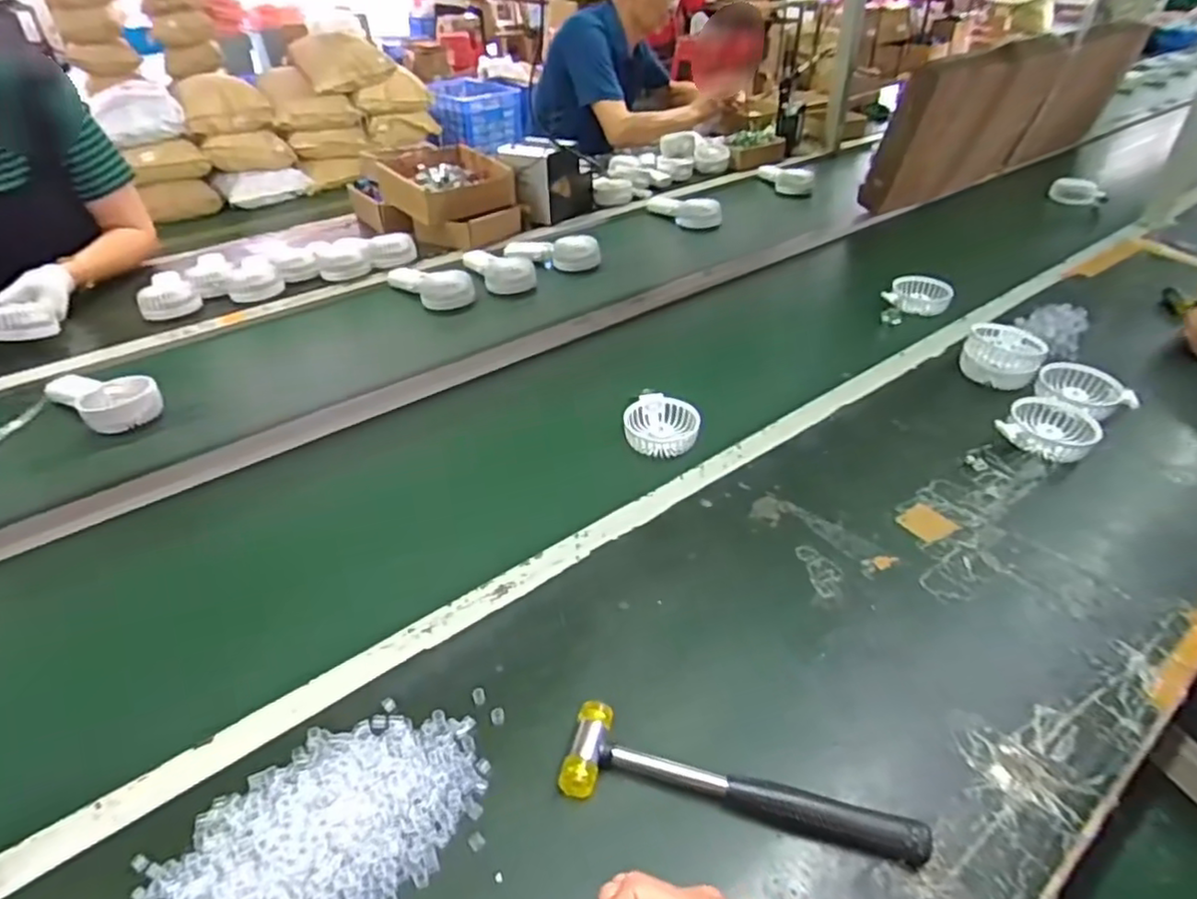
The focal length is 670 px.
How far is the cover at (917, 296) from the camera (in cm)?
110.5
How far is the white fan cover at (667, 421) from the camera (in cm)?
82.2
